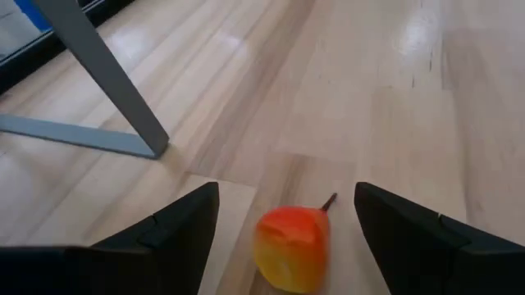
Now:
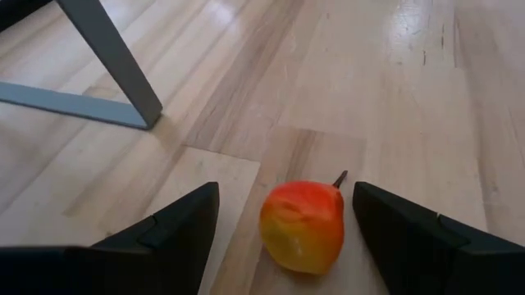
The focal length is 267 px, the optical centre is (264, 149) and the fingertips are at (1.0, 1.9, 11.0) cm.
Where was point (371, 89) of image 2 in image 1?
[362, 114]
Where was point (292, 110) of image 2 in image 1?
[287, 136]
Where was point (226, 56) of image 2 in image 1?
[230, 83]
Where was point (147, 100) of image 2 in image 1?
[153, 131]
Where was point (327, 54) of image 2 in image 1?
[322, 80]
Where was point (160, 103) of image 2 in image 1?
[166, 133]
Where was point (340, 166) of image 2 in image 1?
[330, 189]
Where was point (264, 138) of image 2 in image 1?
[261, 164]
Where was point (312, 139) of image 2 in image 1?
[304, 164]
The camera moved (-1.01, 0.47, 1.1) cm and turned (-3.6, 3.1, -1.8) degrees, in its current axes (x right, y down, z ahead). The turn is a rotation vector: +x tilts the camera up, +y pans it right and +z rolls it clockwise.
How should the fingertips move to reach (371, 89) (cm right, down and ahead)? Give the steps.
Match in image 1: (362, 114)
Lens distortion: small
With the camera's turn undone = (362, 114) rotated by (3.6, -3.1, 1.8) degrees = (348, 100)
Shift in x = 348 - 371 = -23 px
Pixels from centre = 348 - 264 = 84 px
Depth = (focal length * move right - pixels from centre * move ahead) / shift = (267 * (-1.01) - 84 * 1.1) / (-23) = (-269.67 - 92.4) / (-23) = -362.07 / (-23) = 15.7 cm
Right of the camera = (x - centre x) * depth / focal length = (371 - 264) * 15.7 / 267 = 6.3 cm
Down from the camera = (y - centre y) * depth / focal length = (89 - 149) * 15.7 / 267 = -3.5 cm
From the fingertips = (right, down, depth) - fingertips = (6.3, -3.5, 15.7) - (1.0, 1.9, 11.0) = (5.3, -5.4, 4.7) cm
Is that point where the fingertips would close? no
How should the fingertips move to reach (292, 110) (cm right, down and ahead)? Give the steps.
Match in image 1: (287, 136)
Lens distortion: small
With the camera's turn undone = (287, 136) rotated by (3.6, -3.1, 1.8) degrees = (273, 120)
Shift in x = 273 - 292 = -19 px
Pixels from centre = 273 - 264 = 9 px
Depth = (focal length * move right - pixels from centre * move ahead) / shift = (267 * (-1.01) - 9 * 1.1) / (-19) = (-269.67 - 9.9) / (-19) = -279.57 / (-19) = 14.7 cm
Right of the camera = (x - centre x) * depth / focal length = (292 - 264) * 14.7 / 267 = 1.5 cm
Down from the camera = (y - centre y) * depth / focal length = (110 - 149) * 14.7 / 267 = -2.1 cm
From the fingertips = (right, down, depth) - fingertips = (1.5, -2.1, 14.7) - (1.0, 1.9, 11.0) = (0.5, -4.0, 3.7) cm
Is that point where the fingertips would close? no
